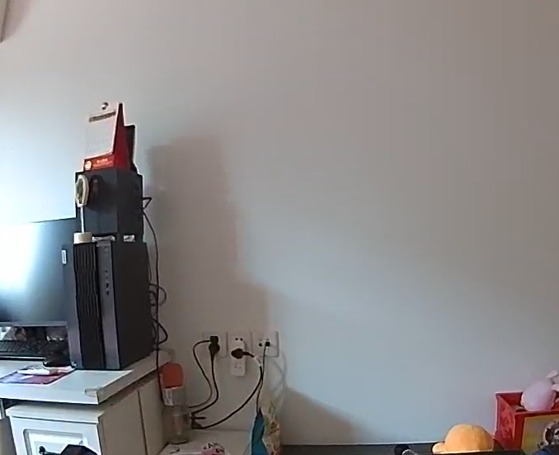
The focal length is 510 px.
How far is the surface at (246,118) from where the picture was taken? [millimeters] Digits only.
1726
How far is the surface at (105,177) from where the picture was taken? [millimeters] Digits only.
1468
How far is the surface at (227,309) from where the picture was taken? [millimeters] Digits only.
1673
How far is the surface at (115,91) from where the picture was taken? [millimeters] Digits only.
1809
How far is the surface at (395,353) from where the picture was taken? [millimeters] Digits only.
1588
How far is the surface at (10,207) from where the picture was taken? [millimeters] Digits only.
1833
